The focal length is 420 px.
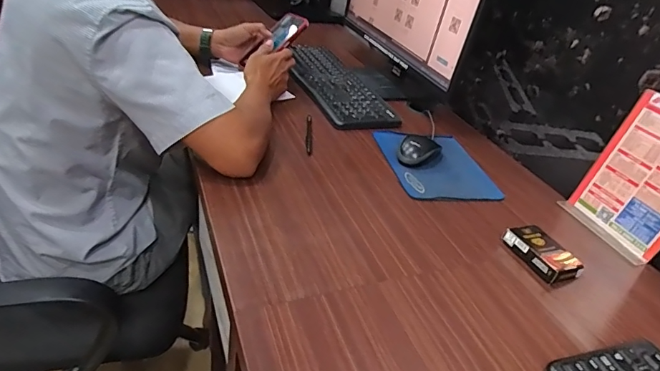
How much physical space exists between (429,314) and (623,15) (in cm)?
56.5

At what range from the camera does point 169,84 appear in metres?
0.580

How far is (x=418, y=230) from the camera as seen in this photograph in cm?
59.5

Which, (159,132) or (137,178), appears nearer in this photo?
(159,132)

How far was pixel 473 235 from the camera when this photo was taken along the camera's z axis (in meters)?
0.598

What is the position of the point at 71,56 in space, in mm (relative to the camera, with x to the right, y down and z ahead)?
(-353, -177, 574)

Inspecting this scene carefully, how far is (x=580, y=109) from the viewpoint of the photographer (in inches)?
28.84

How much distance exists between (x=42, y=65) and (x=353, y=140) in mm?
498

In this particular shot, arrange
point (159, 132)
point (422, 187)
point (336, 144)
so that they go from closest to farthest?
point (159, 132) < point (422, 187) < point (336, 144)

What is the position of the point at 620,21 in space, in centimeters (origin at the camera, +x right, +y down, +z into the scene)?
(45.6, -25.7, 65.8)

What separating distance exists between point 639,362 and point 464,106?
666 millimetres

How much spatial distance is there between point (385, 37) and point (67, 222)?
0.785 m

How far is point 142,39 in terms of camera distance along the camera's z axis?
564mm

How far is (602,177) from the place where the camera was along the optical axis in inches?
26.88

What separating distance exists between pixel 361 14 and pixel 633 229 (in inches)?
31.31

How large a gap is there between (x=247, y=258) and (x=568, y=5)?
692 mm

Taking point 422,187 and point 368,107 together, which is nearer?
point 422,187

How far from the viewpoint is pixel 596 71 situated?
702 mm

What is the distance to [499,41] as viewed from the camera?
2.891 feet

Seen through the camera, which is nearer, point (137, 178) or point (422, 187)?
point (422, 187)

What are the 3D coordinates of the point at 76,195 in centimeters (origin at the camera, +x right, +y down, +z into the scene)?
(-42.8, 1.6, 71.0)

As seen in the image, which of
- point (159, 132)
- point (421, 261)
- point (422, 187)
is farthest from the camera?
point (422, 187)

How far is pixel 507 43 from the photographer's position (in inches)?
33.95
